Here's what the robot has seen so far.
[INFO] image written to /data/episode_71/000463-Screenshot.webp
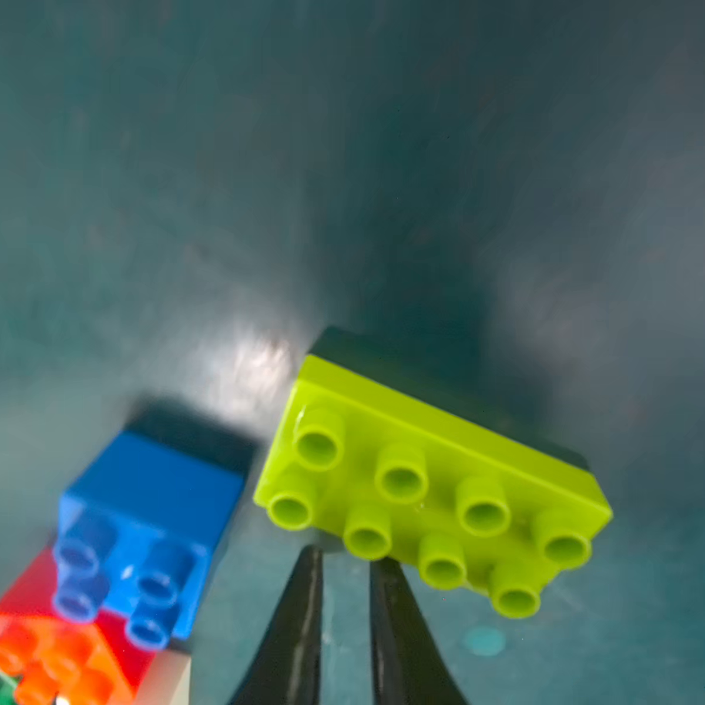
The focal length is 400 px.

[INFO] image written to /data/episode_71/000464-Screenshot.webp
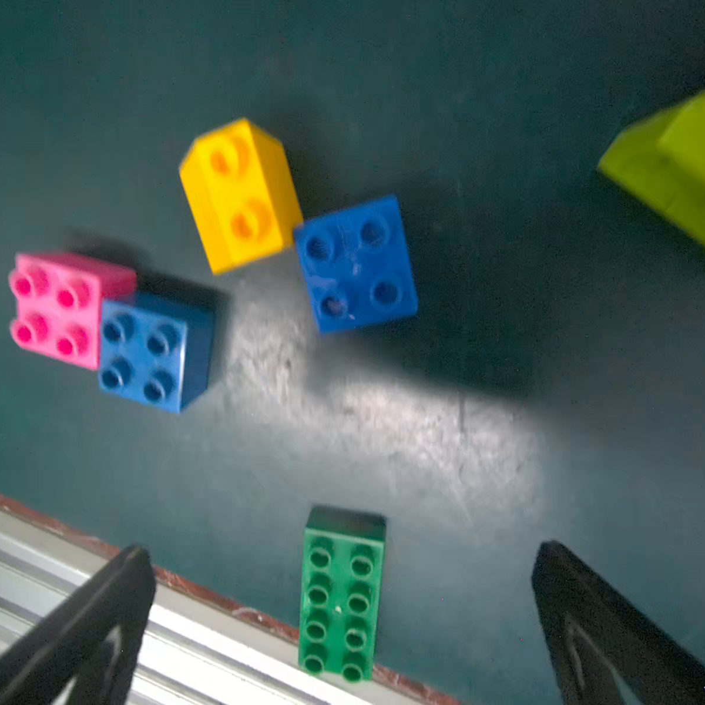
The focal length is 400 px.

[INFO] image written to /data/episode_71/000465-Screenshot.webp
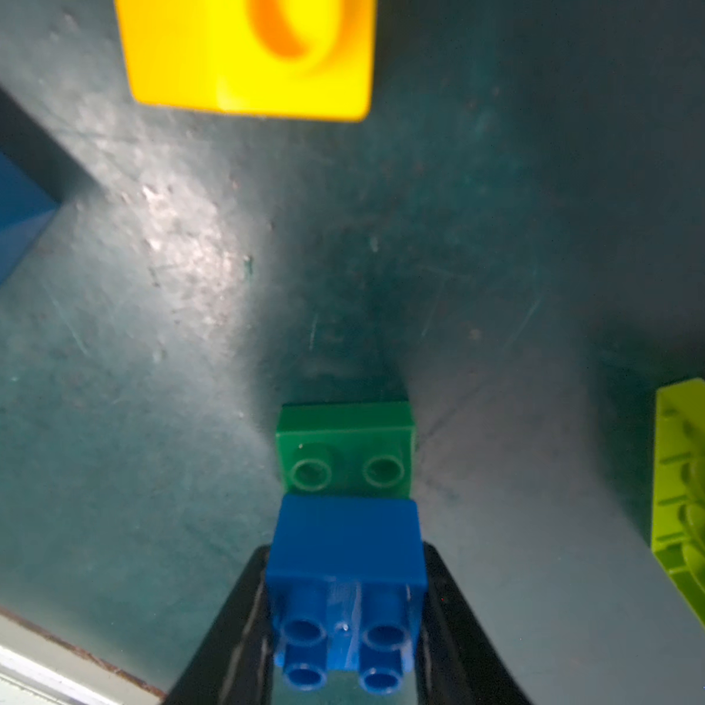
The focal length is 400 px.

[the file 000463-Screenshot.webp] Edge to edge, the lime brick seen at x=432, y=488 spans 3.1 cm.
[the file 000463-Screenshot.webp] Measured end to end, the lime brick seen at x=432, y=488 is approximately 6.0 cm.
